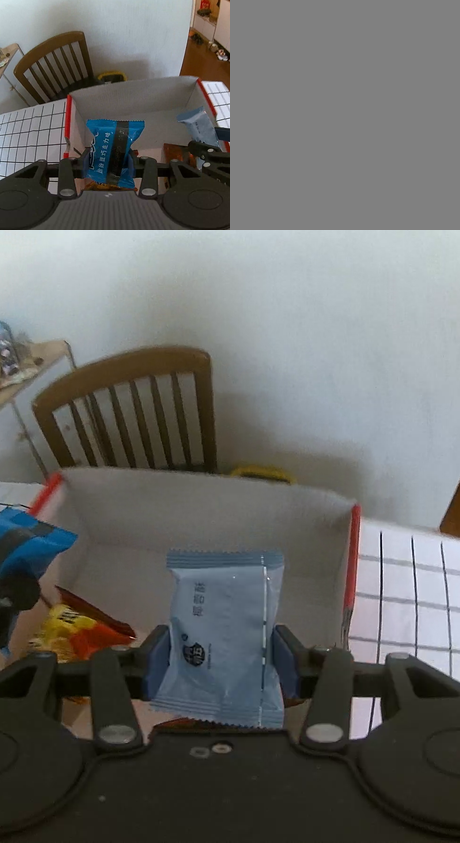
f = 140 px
how far is it the brown wooden chair at <57, 63> to the bright blue snack packet at <114, 150>
[millimetres] Leave out the unit.

796

Give me the range from the camera to the bright blue snack packet at <114, 150>. [millimetres] Leave out the unit.

129

Relative to the camera, is the surface at <192, 67> farther off than the brown wooden chair at <57, 63>? (Y/N)

Y

Please report the distance between the lens and the red cardboard box at <146, 98>. [millimetres] Leave out the unit.

299

Looking at this photo, what's the depth of the surface at <77, 18>? [millimetres] Leave out the unit.

693

Which one is more in the foreground, the surface at <106, 89> or the surface at <185, 21>?

surface at <106, 89>

